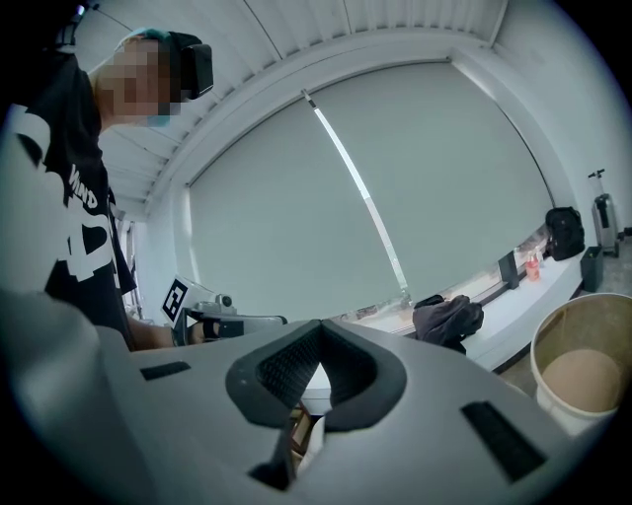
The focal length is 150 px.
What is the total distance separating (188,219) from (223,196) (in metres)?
0.685

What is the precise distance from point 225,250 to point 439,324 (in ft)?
5.226

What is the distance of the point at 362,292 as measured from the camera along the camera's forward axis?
834 millimetres

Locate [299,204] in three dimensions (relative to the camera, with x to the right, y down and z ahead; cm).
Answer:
(-14.0, -29.5, 97.5)

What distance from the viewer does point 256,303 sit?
1.050m

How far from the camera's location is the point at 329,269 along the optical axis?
0.898 m

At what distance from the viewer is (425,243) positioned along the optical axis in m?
0.743

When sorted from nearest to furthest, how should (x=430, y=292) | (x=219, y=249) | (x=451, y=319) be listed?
(x=451, y=319), (x=430, y=292), (x=219, y=249)

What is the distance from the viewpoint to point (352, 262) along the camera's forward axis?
861 mm

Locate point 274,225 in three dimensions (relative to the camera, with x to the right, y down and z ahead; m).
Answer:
(-0.331, -0.164, 1.027)

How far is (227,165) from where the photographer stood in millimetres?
1235

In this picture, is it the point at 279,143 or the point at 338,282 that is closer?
the point at 338,282

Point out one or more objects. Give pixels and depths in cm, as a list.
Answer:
- dark bag [445, 317]: 61.0 cm

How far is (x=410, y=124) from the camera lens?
2.532 ft

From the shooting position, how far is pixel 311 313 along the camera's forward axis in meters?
0.918

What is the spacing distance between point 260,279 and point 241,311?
0.359 m

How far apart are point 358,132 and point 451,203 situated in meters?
0.772

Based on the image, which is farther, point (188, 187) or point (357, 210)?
point (188, 187)
